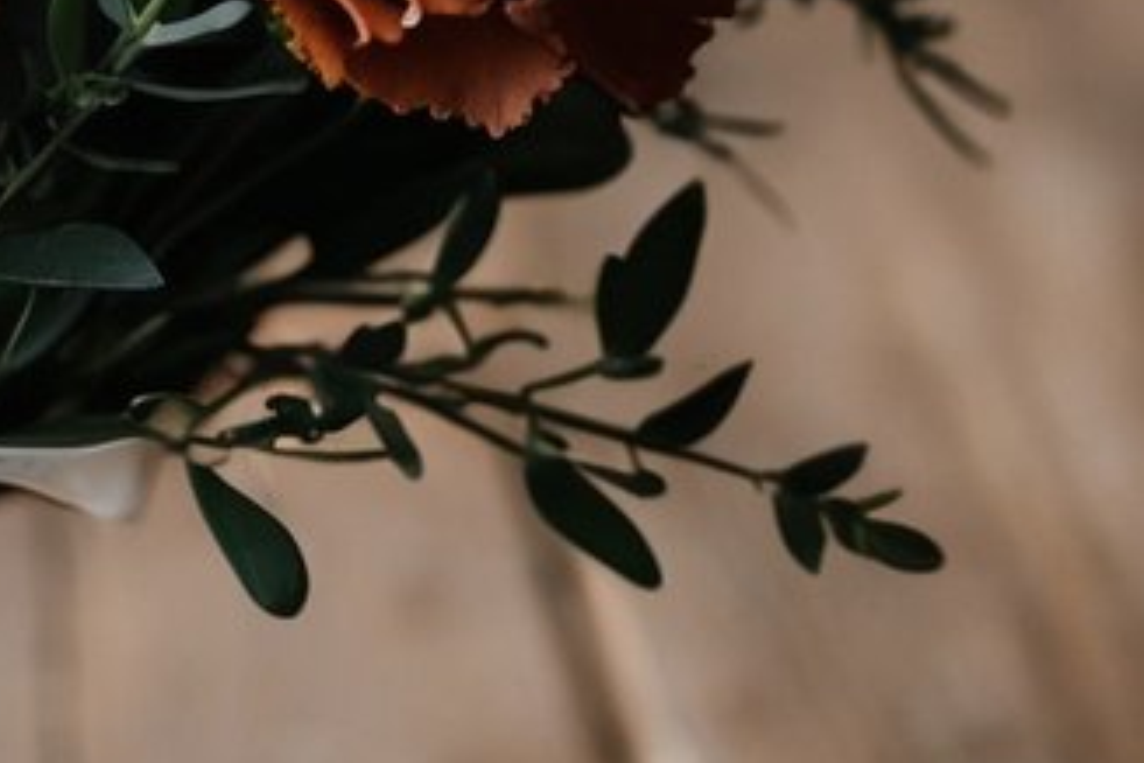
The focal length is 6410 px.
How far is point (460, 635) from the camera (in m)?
0.85
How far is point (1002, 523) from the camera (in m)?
0.87
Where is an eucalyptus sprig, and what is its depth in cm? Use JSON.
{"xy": [512, 404], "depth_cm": 60.1}
